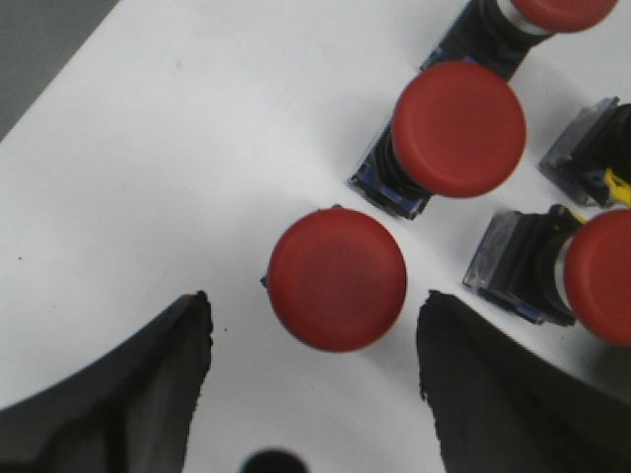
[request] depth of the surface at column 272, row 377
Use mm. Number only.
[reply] 199
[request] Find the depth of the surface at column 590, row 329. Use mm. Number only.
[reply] 138
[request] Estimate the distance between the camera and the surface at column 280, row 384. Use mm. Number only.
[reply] 199
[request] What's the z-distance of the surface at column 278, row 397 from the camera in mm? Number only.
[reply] 199
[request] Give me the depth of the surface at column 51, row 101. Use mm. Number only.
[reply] 199
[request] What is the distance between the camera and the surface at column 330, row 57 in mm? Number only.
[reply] 211
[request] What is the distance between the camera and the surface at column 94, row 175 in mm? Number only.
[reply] 198
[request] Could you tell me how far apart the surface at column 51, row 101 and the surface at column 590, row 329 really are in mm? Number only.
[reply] 210
